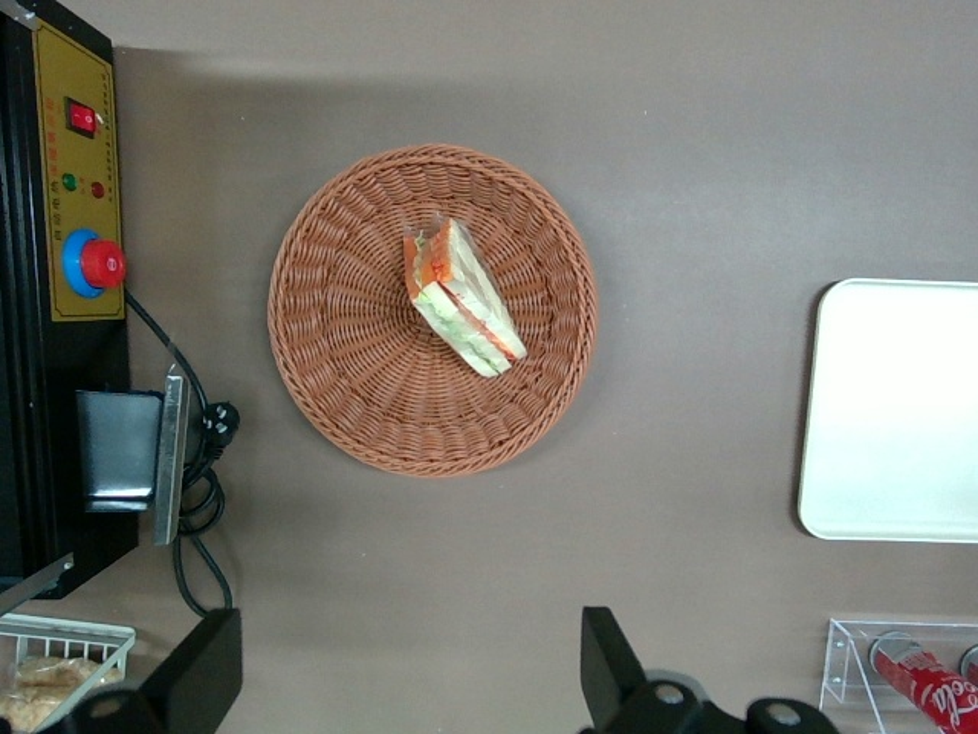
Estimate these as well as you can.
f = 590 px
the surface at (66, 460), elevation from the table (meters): 0.10
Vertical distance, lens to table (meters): 0.58
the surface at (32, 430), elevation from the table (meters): 0.13
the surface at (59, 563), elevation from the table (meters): 0.12
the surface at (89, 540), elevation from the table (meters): 0.08
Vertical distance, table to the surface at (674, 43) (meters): 0.00
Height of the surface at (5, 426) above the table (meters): 0.14
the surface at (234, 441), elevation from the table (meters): 0.00
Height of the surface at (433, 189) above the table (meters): 0.02
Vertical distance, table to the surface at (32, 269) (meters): 0.12
